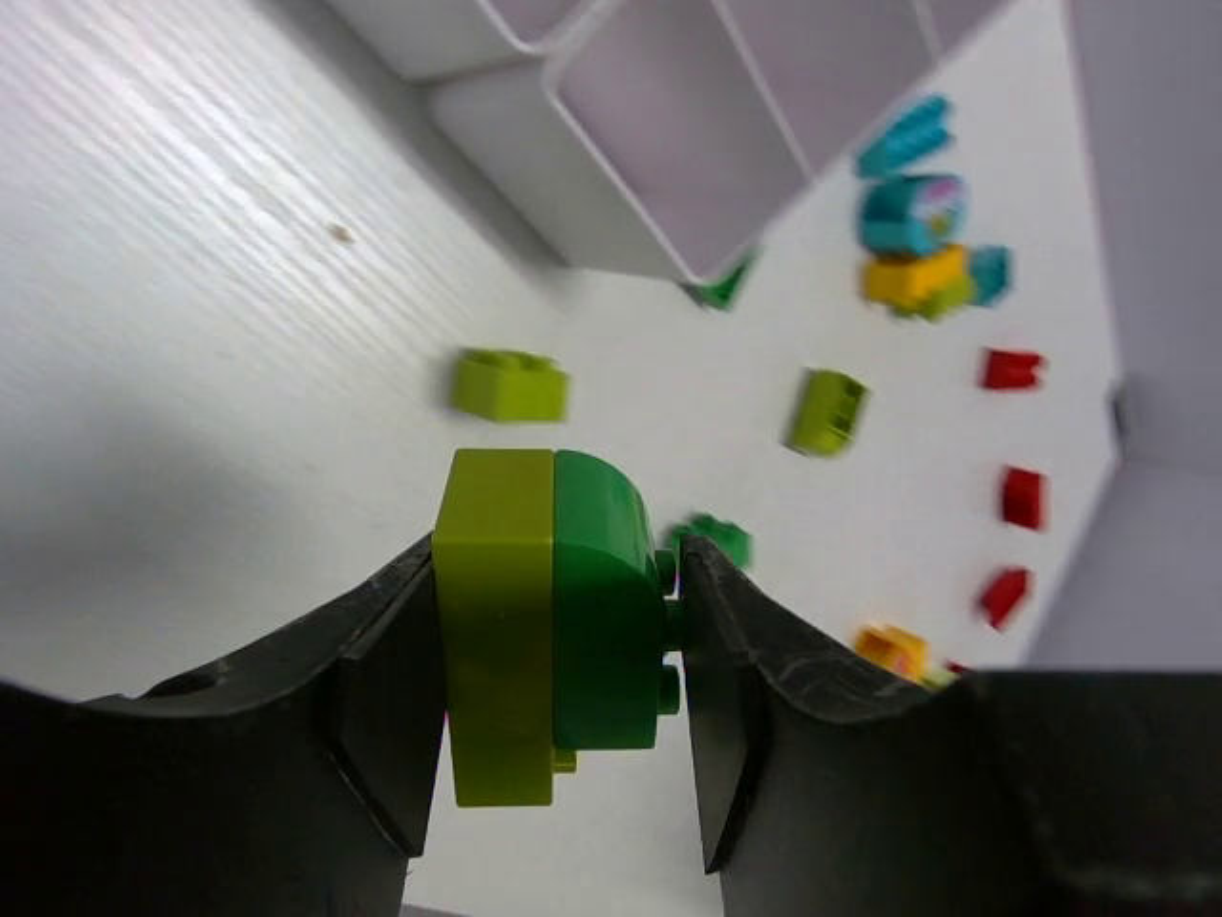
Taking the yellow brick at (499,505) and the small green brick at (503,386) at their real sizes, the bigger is the yellow brick.
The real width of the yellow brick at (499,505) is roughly 1.8 cm.
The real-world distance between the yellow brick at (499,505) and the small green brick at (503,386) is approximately 14.3 cm.
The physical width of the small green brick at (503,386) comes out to 2.5 cm.
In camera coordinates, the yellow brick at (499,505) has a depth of 12.7 cm.
